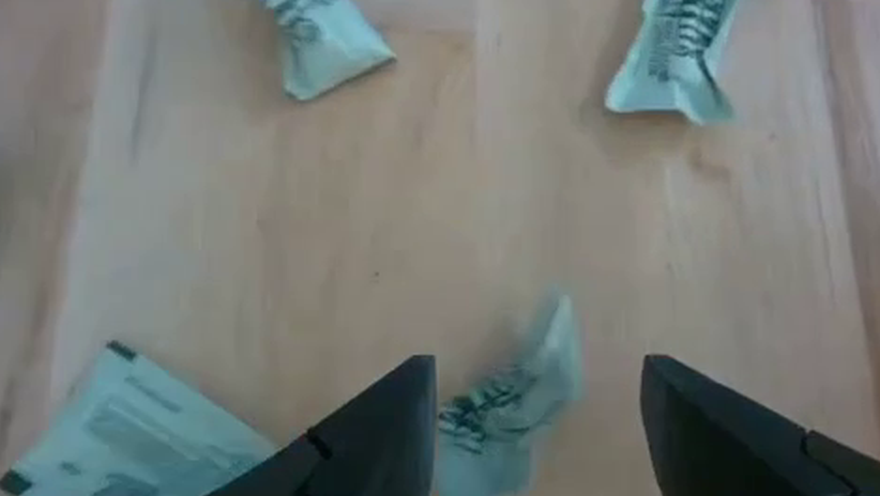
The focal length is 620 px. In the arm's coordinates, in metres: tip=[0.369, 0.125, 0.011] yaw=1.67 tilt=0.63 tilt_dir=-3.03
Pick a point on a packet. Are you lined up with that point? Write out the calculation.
Packet: at (663, 81)
Going straight down, the gripper lands at: (551, 395)
Error right in the image ≈ 0.028 m
Error up in the image ≈ 0.073 m
Image right, in the arm's axes = (cos(yaw), sin(yaw)) = (cos(1.67), sin(1.67)) = (-0.099, 0.995)
Image up, in the arm's axes = (-sin(yaw), cos(yaw)) = (-0.995, -0.099)
Move = error right · image right + error up · image up = 0.028 · (-0.099, 0.995) + 0.073 · (-0.995, -0.099) = (-0.075, 0.021) m
Goal = tip + move = (0.369, 0.125) + (-0.075, 0.021) = (0.294, 0.146) m
Distance to move = √((-0.075)² + 0.021²) = 0.078 m
Lined up (within 0.02 m)? 0.078 ≥ 0.02, so no
